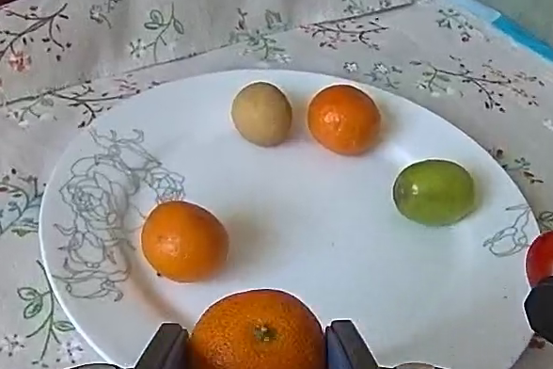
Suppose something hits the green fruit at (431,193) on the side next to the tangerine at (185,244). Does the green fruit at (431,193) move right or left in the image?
right
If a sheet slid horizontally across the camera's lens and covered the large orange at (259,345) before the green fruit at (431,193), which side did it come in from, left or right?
left
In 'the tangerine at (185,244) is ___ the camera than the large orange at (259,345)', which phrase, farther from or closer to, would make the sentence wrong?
closer to
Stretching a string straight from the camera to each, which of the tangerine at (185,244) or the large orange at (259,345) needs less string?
the large orange
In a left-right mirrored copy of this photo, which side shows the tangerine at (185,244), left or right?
right
